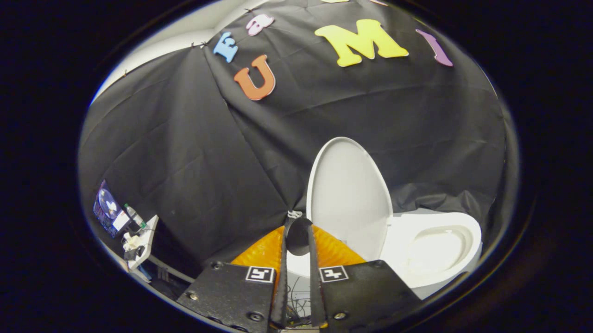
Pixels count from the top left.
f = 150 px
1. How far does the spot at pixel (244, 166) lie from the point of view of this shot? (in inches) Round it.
42 in
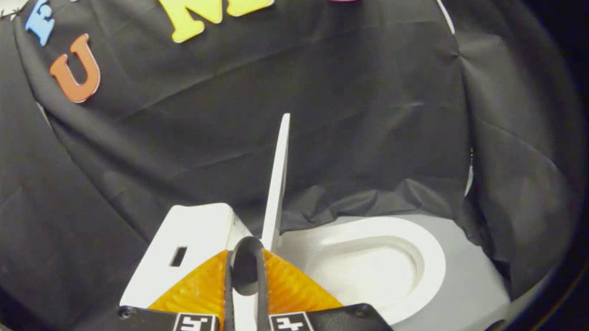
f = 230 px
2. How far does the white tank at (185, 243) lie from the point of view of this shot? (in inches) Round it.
16 in
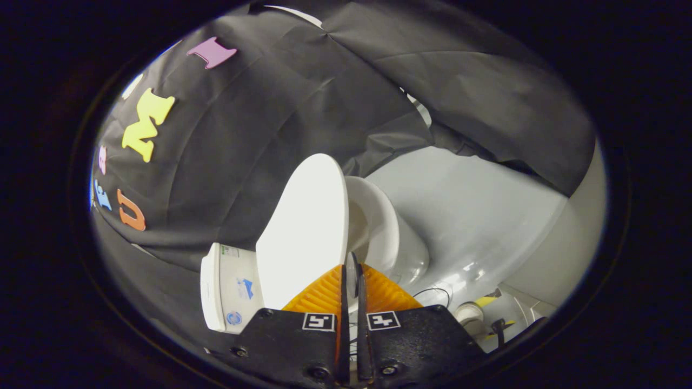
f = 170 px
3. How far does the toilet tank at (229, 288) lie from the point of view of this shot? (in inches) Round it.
13 in
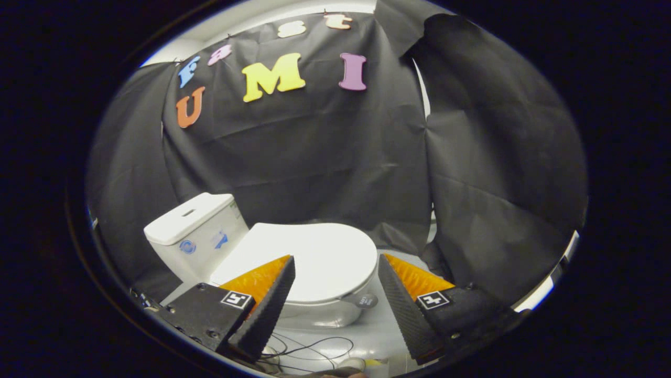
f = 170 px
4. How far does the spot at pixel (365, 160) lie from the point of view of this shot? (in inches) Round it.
37 in
